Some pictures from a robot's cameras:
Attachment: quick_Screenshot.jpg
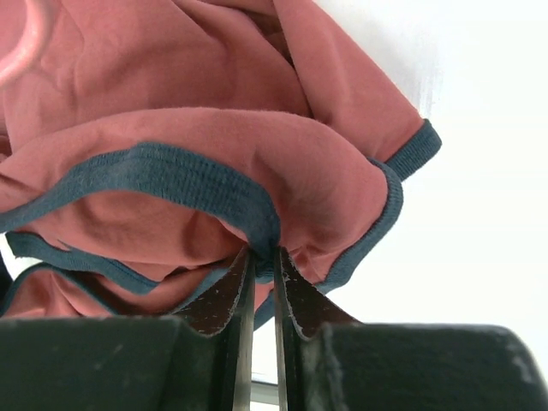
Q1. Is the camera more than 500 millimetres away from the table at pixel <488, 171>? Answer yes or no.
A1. No

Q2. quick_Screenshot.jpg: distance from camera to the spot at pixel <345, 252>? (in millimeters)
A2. 152

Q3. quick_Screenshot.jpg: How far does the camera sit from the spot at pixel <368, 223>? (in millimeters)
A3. 139

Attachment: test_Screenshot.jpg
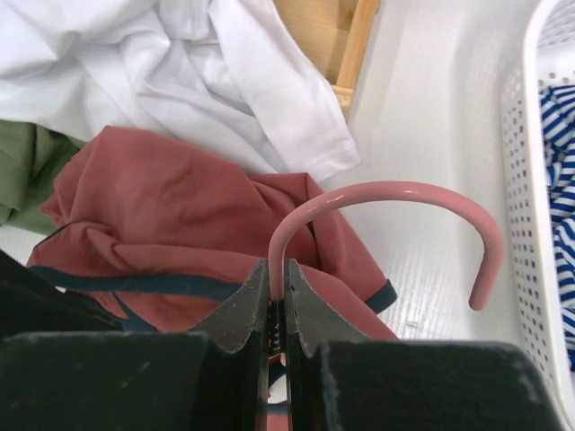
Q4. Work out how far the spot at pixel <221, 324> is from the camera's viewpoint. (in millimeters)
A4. 82

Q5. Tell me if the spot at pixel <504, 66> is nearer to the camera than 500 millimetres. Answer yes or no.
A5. Yes

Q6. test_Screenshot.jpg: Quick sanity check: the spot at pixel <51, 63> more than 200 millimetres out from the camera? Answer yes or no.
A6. Yes

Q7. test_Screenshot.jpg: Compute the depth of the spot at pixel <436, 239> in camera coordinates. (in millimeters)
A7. 322

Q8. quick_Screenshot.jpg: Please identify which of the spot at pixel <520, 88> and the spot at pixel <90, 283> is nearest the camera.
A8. spot at pixel <520, 88>

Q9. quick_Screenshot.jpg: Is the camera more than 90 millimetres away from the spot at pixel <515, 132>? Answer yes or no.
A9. Yes

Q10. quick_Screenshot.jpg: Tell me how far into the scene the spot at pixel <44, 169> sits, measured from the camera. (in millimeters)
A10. 140

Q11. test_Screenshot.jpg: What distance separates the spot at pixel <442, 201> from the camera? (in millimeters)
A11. 98

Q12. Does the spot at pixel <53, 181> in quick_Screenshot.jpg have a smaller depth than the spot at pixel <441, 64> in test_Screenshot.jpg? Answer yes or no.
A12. Yes

